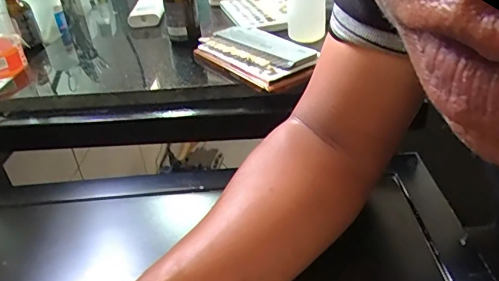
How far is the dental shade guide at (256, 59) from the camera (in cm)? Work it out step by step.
Edge pixels: (202, 37), (308, 76)
True size ≈ 13.1 cm
Size in pixels = √((308 − 202)² + (76 − 37)²) = 113 px
Focal length ≈ 440 px
Distance from the camera = focal length × true size / size in pixels = 440 × 13.1 / 113 = 51.0 cm
